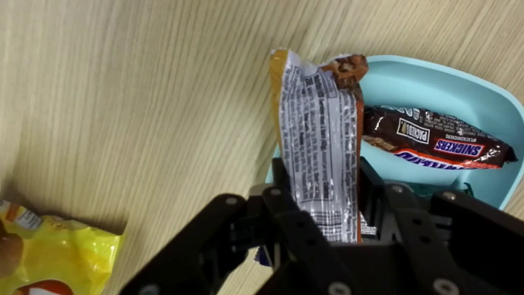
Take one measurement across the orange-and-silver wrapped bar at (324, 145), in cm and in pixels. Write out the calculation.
Actual size ~ 4.0 cm
Endpoints: (279, 144), (359, 147)
Size in the image = sqrt((359 - 279)**2 + (147 - 144)**2) = 80 px
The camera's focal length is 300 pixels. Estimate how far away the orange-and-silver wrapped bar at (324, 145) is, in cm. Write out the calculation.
Distance from the camera = focal length * actual size / size in the image = 300 * 4.0 / 80 = 15.0 cm
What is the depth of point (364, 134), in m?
0.212
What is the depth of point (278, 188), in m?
0.128
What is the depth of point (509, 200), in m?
0.265
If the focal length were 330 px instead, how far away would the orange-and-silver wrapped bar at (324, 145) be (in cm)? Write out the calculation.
Distance from the camera = focal length * actual size / size in the image = 330 * 4.0 / 80 = 16.5 cm
